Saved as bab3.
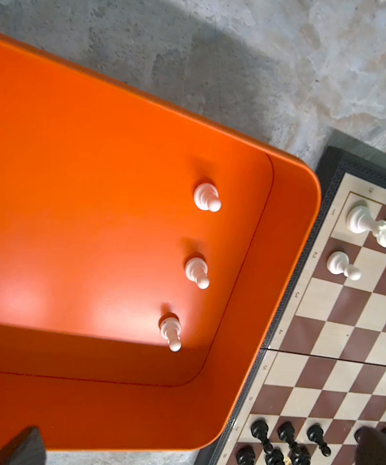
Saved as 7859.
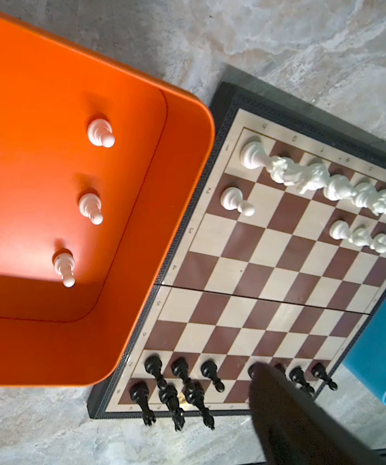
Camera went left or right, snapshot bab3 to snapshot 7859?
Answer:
right
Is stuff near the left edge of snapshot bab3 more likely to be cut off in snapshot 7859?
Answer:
yes
